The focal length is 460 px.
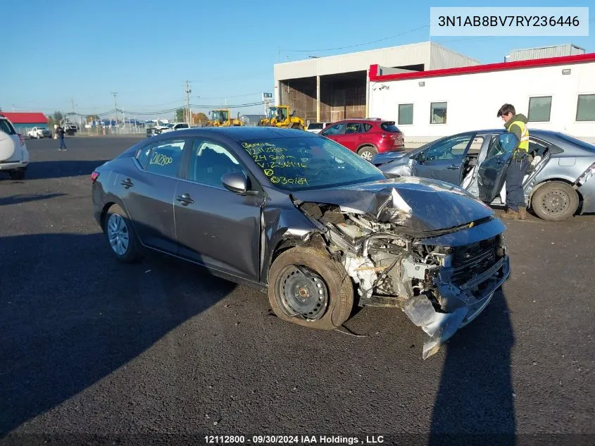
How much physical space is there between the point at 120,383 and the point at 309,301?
1.54 m

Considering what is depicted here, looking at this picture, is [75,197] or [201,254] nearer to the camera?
[201,254]

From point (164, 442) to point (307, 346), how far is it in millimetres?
1356

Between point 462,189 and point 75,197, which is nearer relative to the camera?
point 462,189

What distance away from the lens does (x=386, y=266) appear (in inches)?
136

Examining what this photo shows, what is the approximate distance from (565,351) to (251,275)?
2573mm

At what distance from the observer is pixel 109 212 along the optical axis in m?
5.64

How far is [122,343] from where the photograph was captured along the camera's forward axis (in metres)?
3.69

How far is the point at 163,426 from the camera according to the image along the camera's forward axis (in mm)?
2693

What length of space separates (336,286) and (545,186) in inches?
220

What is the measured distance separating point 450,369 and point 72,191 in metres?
11.0

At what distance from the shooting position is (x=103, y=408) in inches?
113

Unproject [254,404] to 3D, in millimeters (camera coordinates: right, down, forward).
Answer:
(-271, 1144, 2896)

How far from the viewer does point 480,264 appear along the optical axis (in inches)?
144

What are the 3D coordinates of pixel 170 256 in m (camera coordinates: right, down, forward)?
(-1.35, 0.36, 4.86)

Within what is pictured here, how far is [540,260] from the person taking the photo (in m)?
5.70

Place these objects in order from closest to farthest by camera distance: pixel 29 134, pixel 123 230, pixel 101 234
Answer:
pixel 123 230
pixel 101 234
pixel 29 134

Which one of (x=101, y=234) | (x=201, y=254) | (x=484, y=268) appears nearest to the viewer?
(x=484, y=268)

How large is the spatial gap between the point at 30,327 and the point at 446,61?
4346 centimetres

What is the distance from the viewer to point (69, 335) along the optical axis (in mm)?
3836

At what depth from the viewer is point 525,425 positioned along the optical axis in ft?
8.69

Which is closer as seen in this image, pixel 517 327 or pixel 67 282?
pixel 517 327

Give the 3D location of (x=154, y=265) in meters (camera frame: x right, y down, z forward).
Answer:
(-1.73, 0.52, 5.55)
